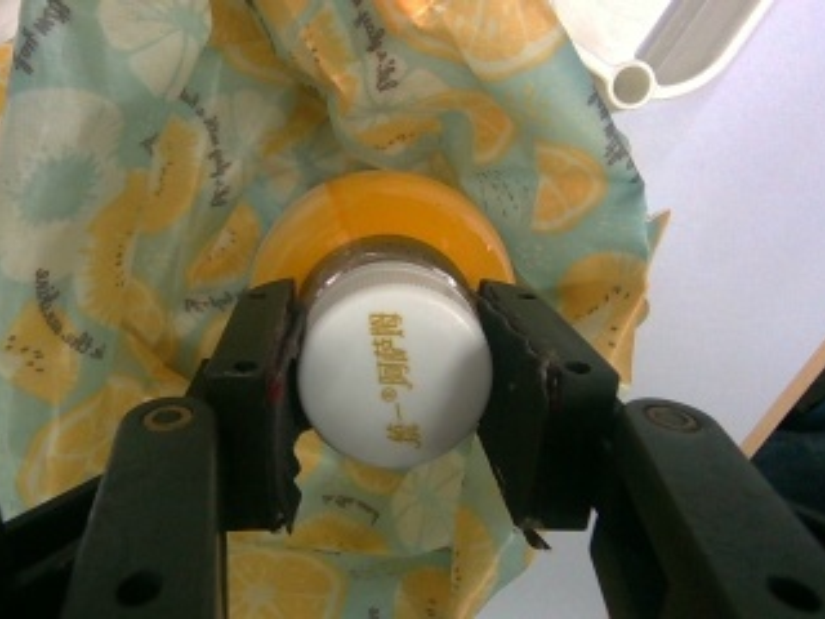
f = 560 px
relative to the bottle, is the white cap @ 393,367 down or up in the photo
down
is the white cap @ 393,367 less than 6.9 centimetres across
Yes.
